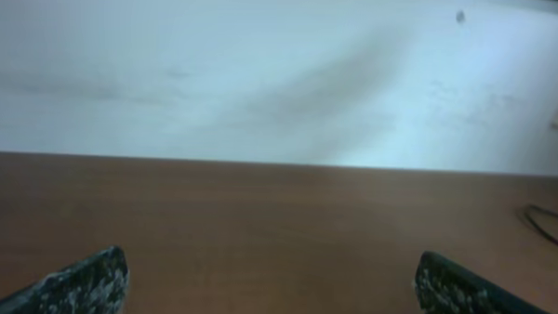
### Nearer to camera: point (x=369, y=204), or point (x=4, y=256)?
Point (x=4, y=256).

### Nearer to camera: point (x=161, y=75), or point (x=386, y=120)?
Point (x=161, y=75).

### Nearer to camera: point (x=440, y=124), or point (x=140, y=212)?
Point (x=140, y=212).

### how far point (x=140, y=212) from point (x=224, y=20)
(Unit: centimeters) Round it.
Roughly 35 cm.

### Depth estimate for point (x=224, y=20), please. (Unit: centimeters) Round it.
Roughly 52 cm.

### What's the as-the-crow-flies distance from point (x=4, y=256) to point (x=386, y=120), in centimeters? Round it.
Roughly 66 cm.

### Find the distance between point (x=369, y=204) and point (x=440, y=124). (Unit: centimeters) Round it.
Roughly 28 cm.

